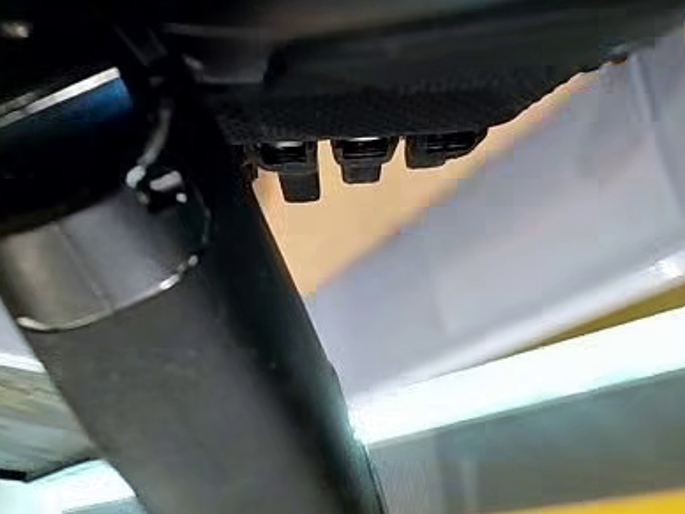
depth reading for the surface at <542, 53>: 6 cm.
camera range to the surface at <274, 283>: 7 cm.
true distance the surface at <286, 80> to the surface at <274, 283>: 2 cm.
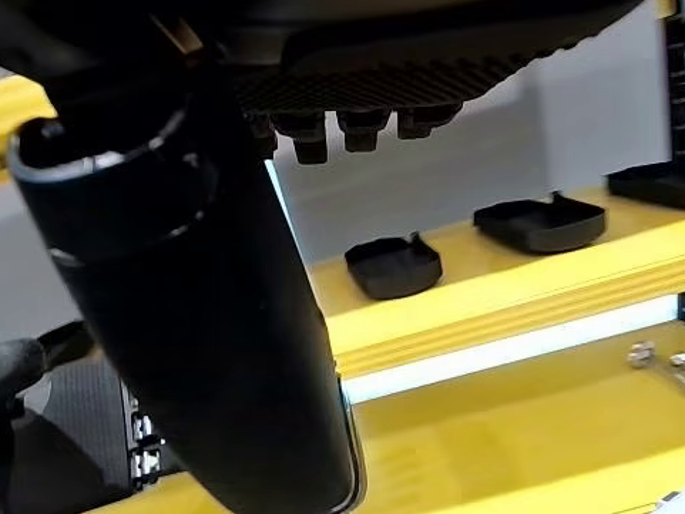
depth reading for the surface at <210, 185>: 5 cm.
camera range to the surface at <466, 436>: 67 cm.
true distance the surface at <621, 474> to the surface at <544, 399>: 16 cm.
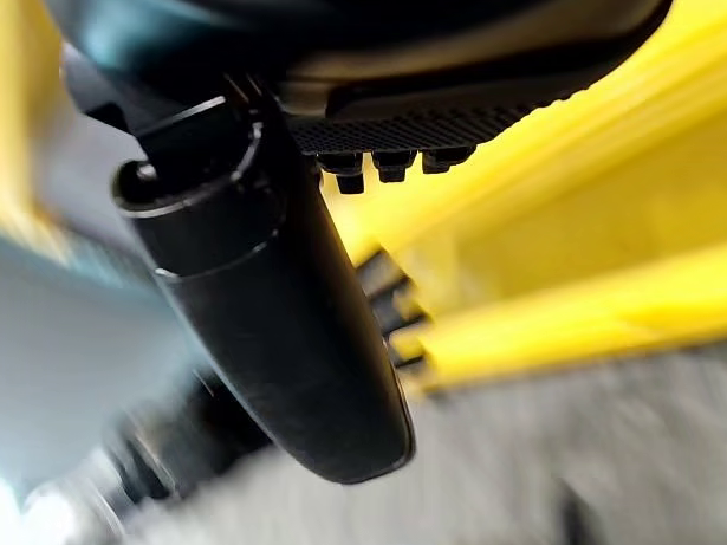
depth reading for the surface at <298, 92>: 6 cm.
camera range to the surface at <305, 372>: 7 cm.
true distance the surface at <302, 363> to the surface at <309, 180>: 3 cm.
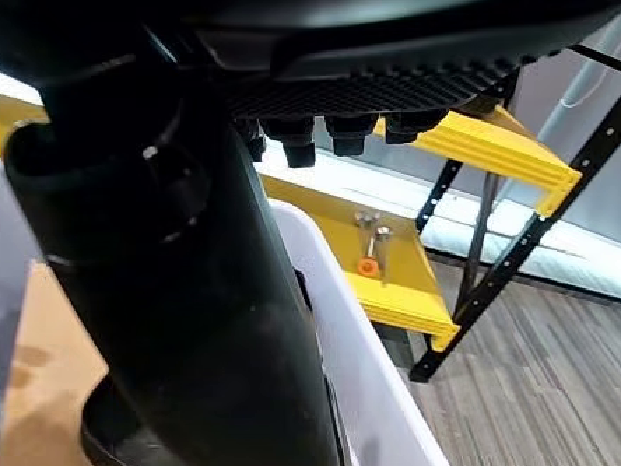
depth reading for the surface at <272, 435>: 8 cm.
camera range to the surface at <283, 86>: 6 cm.
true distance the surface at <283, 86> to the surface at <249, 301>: 3 cm.
